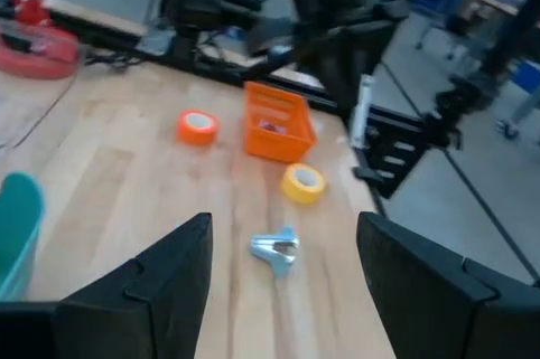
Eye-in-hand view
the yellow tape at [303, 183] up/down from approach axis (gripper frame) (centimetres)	down: 15.1
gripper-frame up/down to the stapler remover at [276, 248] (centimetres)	down: 18.0
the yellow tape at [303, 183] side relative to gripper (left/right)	right
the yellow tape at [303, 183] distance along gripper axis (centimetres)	37.8
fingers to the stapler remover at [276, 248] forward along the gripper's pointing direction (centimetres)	25.9
